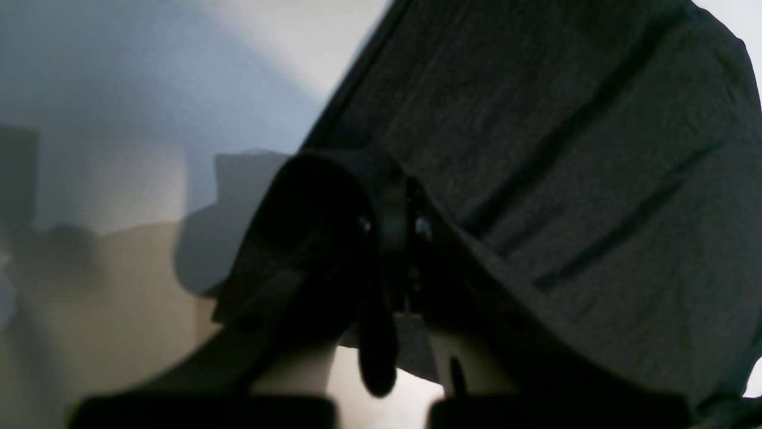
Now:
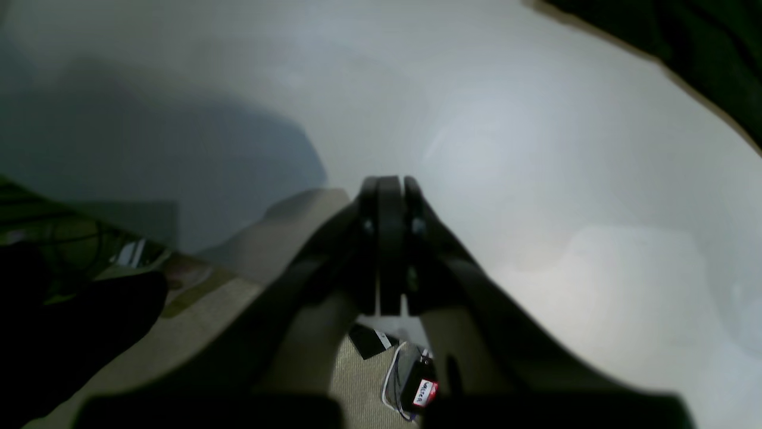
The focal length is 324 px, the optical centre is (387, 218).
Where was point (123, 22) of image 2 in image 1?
out of view
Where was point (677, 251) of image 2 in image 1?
out of view
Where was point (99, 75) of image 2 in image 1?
out of view
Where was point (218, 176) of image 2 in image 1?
out of view
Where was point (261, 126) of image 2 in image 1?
out of view
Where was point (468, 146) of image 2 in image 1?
out of view
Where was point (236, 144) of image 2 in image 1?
out of view
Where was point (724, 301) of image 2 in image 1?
out of view
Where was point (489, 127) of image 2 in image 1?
out of view
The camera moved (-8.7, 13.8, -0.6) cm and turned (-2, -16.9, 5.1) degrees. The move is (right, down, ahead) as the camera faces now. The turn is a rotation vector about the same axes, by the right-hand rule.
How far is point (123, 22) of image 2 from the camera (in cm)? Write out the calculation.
Match in image 1: out of view, so can't triangulate
Estimated depth ≈ 12.4 cm
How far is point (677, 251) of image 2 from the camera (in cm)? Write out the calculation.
Match in image 1: out of view, so can't triangulate
Estimated depth ≈ 16.7 cm
